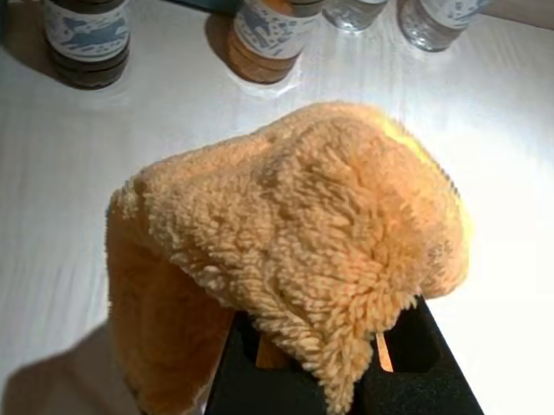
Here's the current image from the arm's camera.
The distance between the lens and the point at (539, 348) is 474mm.
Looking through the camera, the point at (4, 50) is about 438mm away.
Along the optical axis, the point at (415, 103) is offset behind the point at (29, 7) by 85mm.
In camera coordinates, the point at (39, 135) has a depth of 419mm.
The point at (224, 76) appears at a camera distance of 490mm.
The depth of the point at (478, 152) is 541mm.
